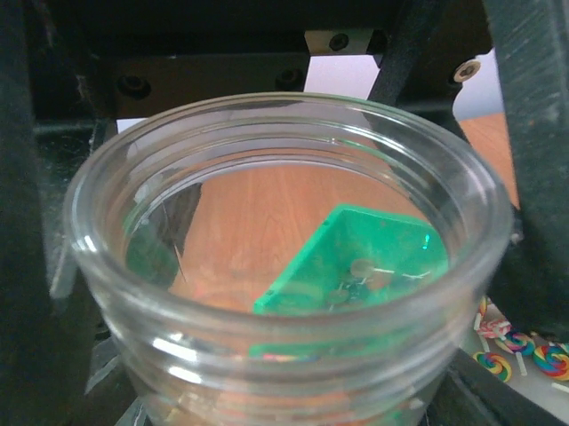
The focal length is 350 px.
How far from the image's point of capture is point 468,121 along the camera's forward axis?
0.620 meters

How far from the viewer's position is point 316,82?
0.628 metres

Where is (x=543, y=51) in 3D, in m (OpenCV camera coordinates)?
(0.034, -0.021, 0.046)

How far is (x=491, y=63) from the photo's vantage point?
630mm

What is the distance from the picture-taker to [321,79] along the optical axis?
62.6 cm

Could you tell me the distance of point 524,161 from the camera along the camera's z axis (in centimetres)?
5.1

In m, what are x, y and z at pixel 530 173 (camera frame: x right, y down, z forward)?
(0.035, -0.006, 0.050)

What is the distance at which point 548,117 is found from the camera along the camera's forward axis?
0.152 feet

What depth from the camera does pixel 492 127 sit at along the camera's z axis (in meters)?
0.582

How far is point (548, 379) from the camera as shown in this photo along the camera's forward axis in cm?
6.1

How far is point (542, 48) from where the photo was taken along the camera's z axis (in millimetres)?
45
